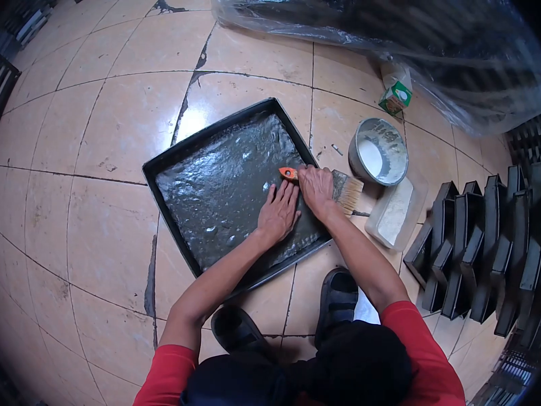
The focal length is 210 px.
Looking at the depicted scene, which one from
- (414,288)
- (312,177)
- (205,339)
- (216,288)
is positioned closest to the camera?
(216,288)

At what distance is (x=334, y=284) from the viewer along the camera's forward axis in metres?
0.54

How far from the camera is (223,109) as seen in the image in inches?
22.05

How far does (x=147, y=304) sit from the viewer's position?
0.51m

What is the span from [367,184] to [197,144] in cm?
52.6

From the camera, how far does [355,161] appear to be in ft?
1.79

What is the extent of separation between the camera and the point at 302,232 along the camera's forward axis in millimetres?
571

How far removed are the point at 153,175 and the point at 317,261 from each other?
1.718 ft

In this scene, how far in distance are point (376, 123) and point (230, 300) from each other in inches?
25.75

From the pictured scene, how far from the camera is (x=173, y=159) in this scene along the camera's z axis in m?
0.52

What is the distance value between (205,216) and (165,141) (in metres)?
0.26

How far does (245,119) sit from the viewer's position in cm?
55.8

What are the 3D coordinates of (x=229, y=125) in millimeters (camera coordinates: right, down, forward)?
(-114, -220, 550)

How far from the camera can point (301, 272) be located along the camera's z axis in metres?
0.57

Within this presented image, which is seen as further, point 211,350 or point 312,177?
point 211,350

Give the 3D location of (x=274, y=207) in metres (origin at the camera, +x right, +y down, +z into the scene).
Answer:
(0.009, 0.010, 0.504)

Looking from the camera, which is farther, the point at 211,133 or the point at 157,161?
the point at 211,133

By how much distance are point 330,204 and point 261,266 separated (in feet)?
0.81

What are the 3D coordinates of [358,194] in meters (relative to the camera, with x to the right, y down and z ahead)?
(0.215, -0.021, 0.476)

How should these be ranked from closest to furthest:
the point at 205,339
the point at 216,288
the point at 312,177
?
the point at 216,288 → the point at 312,177 → the point at 205,339

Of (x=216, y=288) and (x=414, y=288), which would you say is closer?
(x=216, y=288)

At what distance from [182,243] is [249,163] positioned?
0.28m

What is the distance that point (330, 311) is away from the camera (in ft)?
1.67
